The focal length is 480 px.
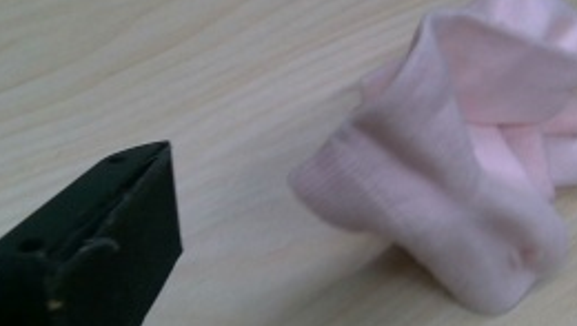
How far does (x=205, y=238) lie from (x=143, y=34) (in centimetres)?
9.5

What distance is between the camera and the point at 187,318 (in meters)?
0.159

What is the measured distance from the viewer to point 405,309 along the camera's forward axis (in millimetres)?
159

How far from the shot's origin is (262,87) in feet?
0.649

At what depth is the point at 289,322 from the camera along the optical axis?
15.8 centimetres

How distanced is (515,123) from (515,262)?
4.9 cm

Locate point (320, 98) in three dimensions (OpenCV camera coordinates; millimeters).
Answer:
(14, -26, 195)

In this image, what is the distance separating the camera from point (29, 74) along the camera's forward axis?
7.84 inches

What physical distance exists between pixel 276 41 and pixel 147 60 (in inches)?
2.11

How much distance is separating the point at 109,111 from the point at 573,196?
0.183m

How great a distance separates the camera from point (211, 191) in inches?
6.99

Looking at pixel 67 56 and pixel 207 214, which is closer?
pixel 207 214

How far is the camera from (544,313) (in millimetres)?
158

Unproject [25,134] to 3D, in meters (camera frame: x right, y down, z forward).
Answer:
(-0.095, -0.011, 0.187)

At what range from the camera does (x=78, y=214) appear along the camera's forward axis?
70 millimetres

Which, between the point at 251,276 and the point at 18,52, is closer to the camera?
the point at 251,276
